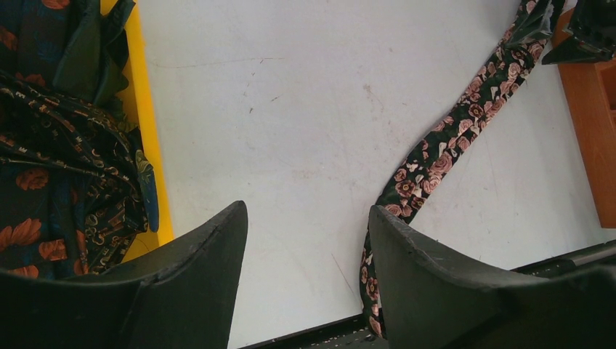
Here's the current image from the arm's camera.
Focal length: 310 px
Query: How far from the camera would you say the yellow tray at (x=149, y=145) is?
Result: Roughly 25.9 cm.
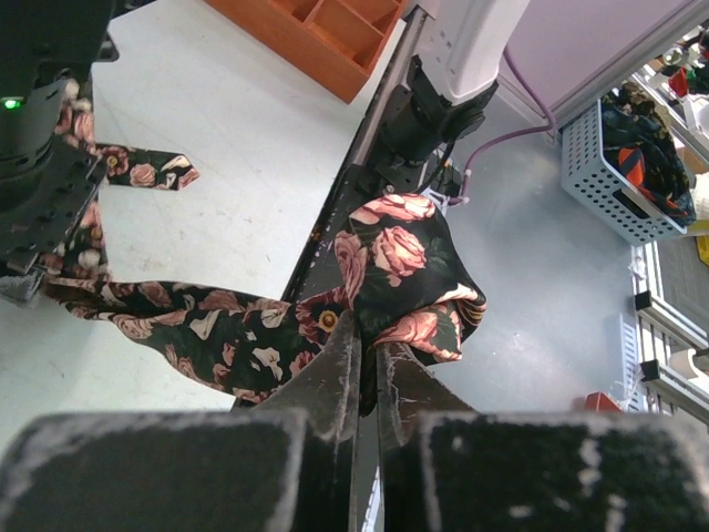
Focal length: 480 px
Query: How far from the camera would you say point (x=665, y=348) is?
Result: Roughly 72.6 cm.
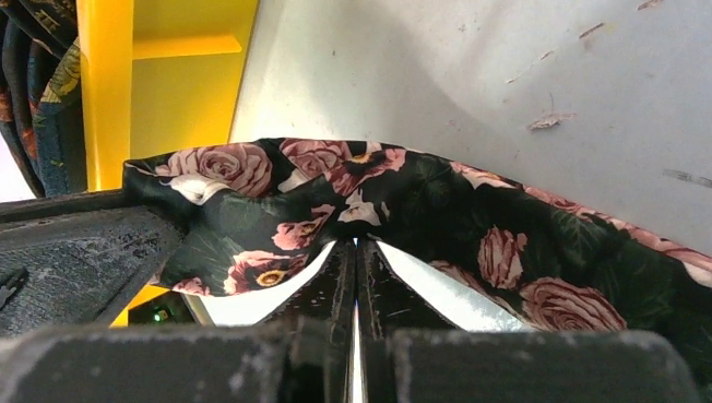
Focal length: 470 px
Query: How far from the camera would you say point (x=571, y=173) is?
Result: Roughly 10.3 cm.
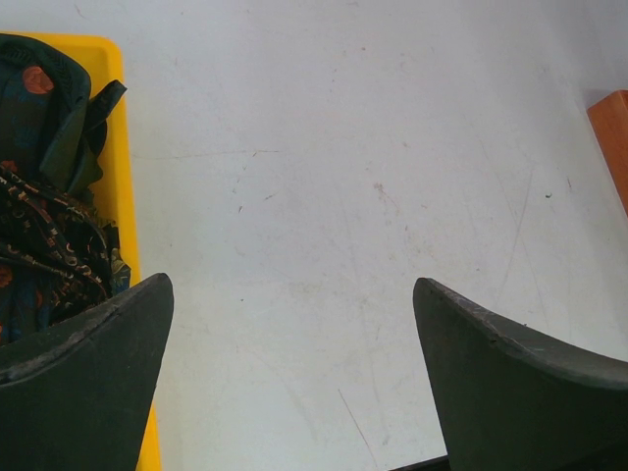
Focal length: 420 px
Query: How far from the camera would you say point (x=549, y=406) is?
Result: Roughly 7.1 cm.
